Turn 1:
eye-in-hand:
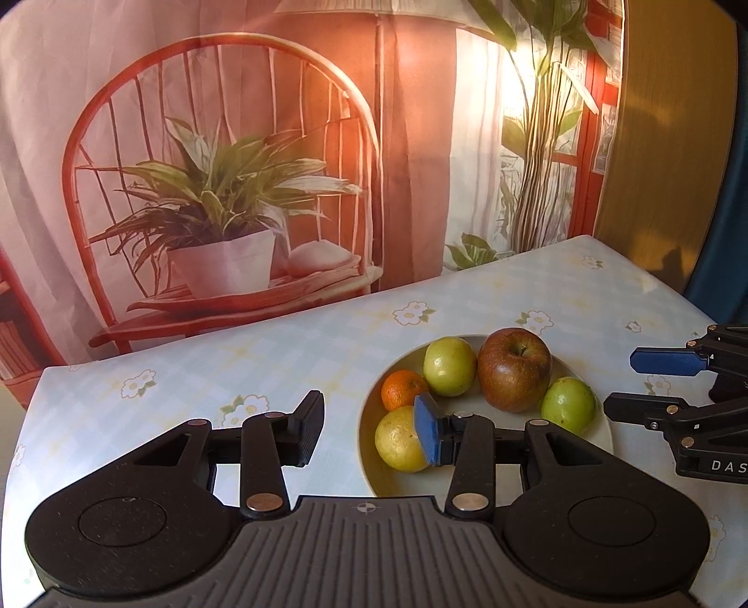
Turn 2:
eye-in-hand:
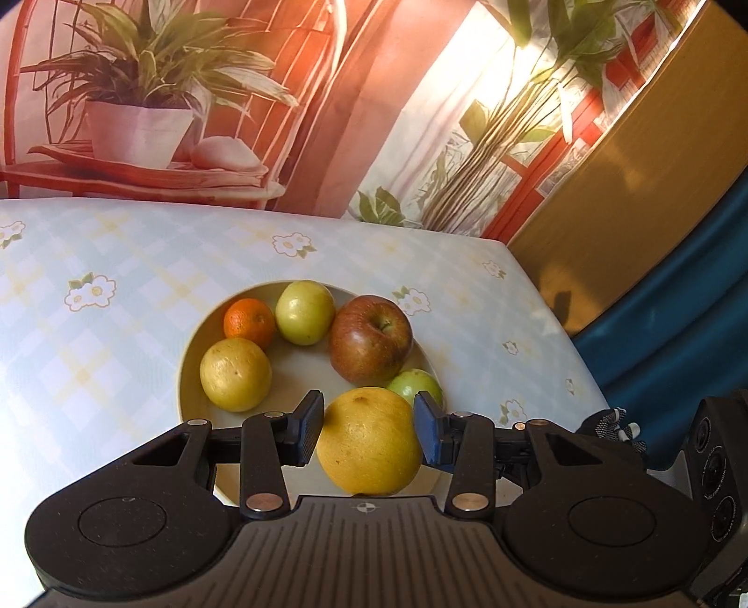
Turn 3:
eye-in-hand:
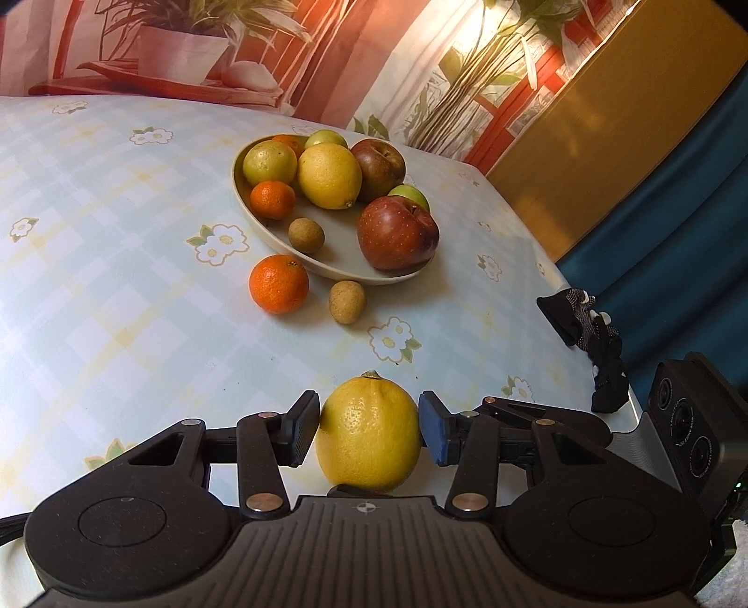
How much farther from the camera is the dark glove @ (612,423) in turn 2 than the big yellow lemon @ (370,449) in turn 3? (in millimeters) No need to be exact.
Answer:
229
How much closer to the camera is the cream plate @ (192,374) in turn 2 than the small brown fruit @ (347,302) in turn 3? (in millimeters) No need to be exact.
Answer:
35
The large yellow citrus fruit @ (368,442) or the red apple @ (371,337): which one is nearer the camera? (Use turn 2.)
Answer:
large yellow citrus fruit
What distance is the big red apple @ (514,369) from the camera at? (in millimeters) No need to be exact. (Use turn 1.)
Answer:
234
